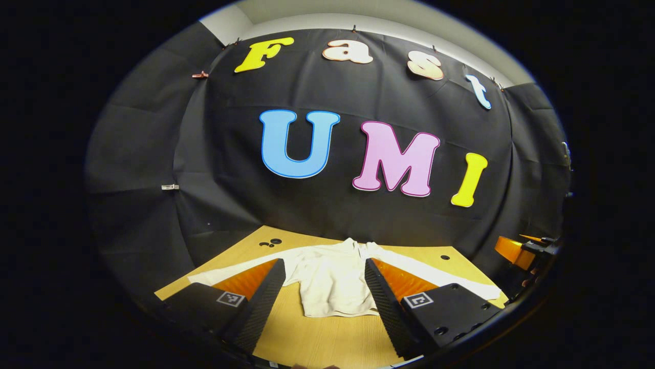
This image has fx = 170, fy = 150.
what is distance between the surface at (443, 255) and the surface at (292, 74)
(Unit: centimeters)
around 119.9 cm

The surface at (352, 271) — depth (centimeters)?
around 51.1 cm

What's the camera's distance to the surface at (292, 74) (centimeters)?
around 55.3 cm

